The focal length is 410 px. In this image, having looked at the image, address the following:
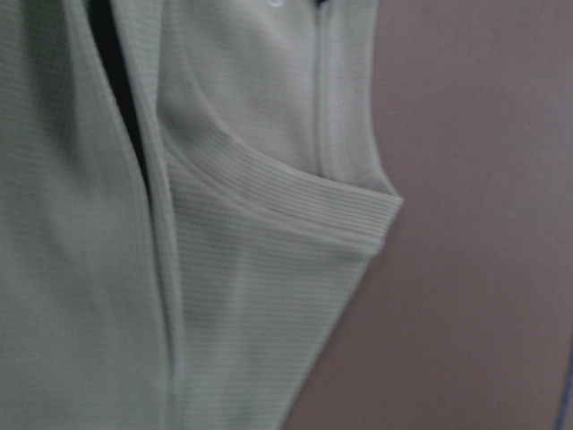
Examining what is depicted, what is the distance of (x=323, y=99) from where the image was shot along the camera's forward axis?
0.534 ft

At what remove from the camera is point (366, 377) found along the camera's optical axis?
0.18 meters

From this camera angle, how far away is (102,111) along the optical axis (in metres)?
0.14

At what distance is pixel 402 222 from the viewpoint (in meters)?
0.18

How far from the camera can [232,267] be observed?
0.15 m

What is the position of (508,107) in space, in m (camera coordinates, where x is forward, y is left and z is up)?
(0.201, -0.107, 0.052)

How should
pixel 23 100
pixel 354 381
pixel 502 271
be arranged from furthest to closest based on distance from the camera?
1. pixel 502 271
2. pixel 354 381
3. pixel 23 100

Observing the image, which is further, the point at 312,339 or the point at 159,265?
the point at 312,339

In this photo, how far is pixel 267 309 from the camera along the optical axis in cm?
16.1

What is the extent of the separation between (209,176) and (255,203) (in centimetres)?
2.0

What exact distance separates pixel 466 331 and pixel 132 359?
0.501 feet

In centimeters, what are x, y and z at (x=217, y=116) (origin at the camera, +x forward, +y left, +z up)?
(14.9, 2.5, 3.5)

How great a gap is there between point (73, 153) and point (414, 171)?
0.437 ft

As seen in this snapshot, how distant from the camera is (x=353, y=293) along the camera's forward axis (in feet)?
0.57

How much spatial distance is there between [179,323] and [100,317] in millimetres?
26

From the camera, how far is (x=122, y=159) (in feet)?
0.45

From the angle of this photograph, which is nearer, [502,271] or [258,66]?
[258,66]

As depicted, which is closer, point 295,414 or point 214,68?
point 214,68

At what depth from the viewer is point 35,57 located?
0.13 m

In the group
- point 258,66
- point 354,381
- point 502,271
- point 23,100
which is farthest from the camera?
point 502,271

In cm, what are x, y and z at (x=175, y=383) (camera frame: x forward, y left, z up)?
(15.0, 4.0, -6.2)

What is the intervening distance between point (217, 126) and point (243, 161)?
0.051 ft

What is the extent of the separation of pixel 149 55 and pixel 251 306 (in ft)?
0.32
